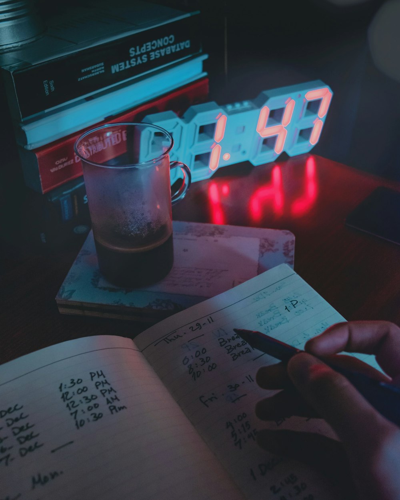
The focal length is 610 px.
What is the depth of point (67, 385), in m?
0.411
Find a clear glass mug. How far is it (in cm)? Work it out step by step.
Position in the image: (131, 199)
Edges: (124, 123), (139, 285)
Size in the image = sqrt((139 - 124)^2 + (285 - 123)^2) = 163 px
True size ≈ 12.9 cm
Distance = focal length * true size / size in the image = 610 * 12.9 / 163 = 48.3 cm
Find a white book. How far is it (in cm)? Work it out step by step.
Position in the image: (108, 103)
Edges: (17, 141), (207, 57)
Size in the image = sqrt((207 - 17)^2 + (141 - 57)^2) = 208 px
True size ≈ 19.1 cm
Distance = focal length * true size / size in the image = 610 * 19.1 / 208 = 56.0 cm
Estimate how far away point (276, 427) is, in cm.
41.1
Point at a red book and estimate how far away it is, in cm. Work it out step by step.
Position in the image: (62, 150)
Edges: (24, 177), (207, 82)
Size in the image = sqrt((207 - 24)^2 + (177 - 82)^2) = 206 px
True size ≈ 18.3 cm
Distance = focal length * true size / size in the image = 610 * 18.3 / 206 = 54.2 cm
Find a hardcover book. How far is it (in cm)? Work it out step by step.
Position in the image: (185, 274)
Edges: (57, 304), (293, 240)
Size in the image = sqrt((293 - 57)^2 + (304 - 240)^2) = 245 px
True size ≈ 20.6 cm
Distance = focal length * true size / size in the image = 610 * 20.6 / 245 = 51.3 cm
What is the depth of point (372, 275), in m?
0.526
